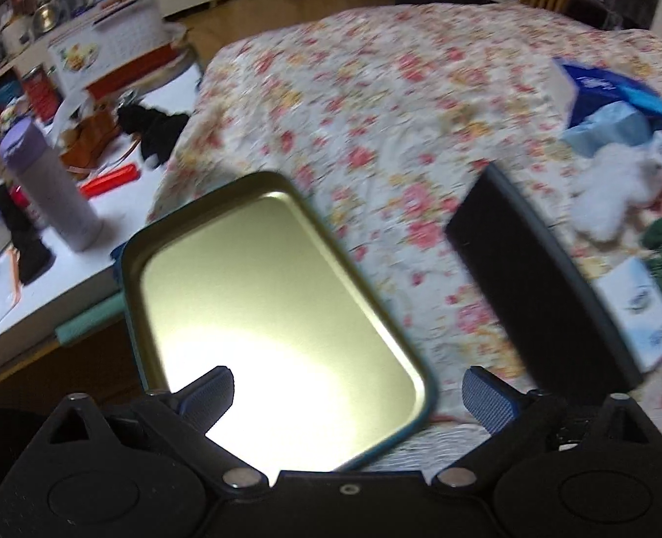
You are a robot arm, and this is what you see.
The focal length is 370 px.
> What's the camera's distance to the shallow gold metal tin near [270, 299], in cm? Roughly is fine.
32 cm
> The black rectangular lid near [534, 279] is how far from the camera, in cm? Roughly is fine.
19 cm
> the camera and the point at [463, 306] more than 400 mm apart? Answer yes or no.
no
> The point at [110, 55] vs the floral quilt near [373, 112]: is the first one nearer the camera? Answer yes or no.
no
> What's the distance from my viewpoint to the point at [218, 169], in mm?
382 mm
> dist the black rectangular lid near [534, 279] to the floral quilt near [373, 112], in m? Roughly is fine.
0.24 m
